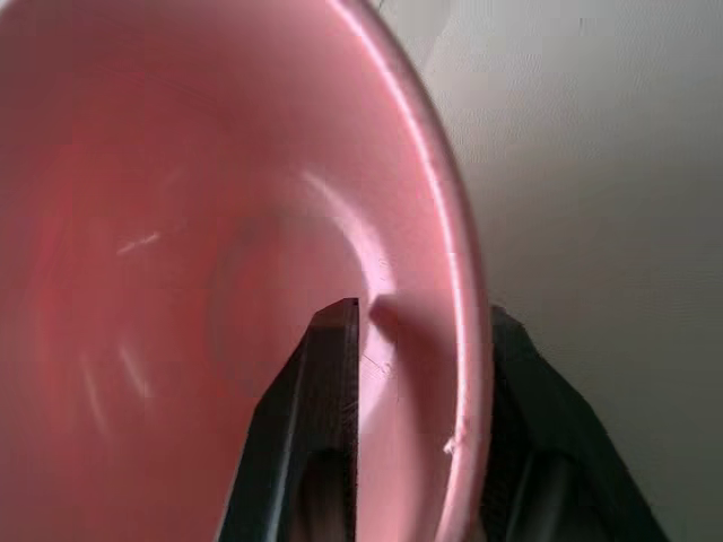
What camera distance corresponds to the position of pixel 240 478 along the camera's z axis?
6.1cm

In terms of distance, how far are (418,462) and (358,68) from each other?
7.2cm

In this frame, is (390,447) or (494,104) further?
(494,104)

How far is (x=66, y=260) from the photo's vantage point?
0.132 m

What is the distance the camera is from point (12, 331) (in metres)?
0.129

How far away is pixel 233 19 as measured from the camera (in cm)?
7.2

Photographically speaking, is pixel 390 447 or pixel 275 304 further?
pixel 275 304

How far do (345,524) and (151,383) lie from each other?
9.3 cm

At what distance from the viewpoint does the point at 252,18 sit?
2.74 inches

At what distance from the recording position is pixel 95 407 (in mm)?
134

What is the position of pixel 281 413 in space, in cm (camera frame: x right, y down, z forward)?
(-1.2, 2.1, 6.6)

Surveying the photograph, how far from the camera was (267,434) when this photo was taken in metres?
0.064

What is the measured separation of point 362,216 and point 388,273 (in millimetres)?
15

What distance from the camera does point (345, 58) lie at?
0.205 feet

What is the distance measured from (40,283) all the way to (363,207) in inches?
4.00

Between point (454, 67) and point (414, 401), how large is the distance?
115 mm

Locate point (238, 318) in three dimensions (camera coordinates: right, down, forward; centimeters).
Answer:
(-3.6, 1.4, 13.0)

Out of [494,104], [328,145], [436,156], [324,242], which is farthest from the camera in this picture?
[494,104]

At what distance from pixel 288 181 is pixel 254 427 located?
0.069 meters

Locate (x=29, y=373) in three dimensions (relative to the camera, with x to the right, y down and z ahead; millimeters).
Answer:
(-99, 30, 131)

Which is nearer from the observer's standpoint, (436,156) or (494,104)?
(436,156)

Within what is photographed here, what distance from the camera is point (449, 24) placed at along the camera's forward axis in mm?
158

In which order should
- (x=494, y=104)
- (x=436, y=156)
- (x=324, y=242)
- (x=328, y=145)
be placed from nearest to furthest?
(x=436, y=156) < (x=328, y=145) < (x=324, y=242) < (x=494, y=104)
